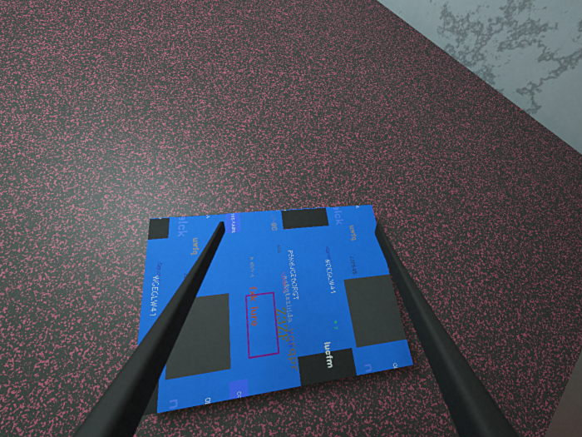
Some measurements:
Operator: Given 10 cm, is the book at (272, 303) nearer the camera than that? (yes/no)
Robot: no
